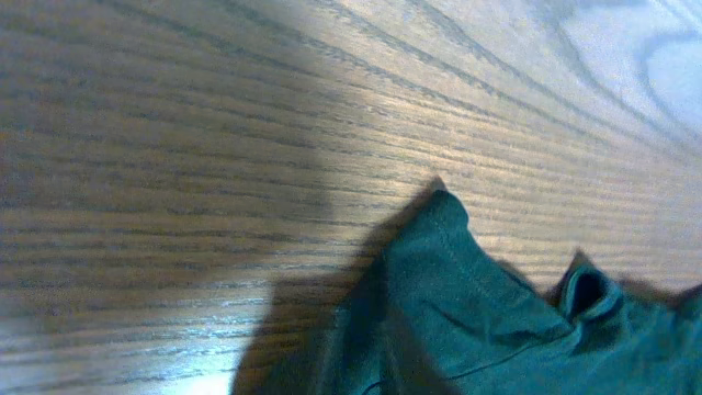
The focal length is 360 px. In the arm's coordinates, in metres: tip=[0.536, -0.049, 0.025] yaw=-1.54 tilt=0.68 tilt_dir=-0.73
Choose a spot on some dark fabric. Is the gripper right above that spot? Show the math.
Dark fabric: at (442, 328)
Spot straight below the gripper: (306, 296)
Error right in the image ≈ 0.055 m
Error up in the image ≈ -0.018 m
Image right, in the arm's axes = (cos(yaw), sin(yaw)) = (cos(-1.54), sin(-1.54)) = (0.031, -1.000)
Image up, in the arm's axes = (-sin(yaw), cos(yaw)) = (1.000, 0.031)
Move = error right × image right + error up × image up = 0.055 × (0.031, -1.000) + (-0.018) × (1.000, 0.031) = (-0.016, -0.056) m
New position = tip + move = (0.536, -0.049) + (-0.016, -0.056) = (0.520, -0.105) m
Distance to move = √((-0.016)² + (-0.056)²) = 0.058 m
Lined up (within 0.02 m)? 0.058 ≥ 0.02, so no
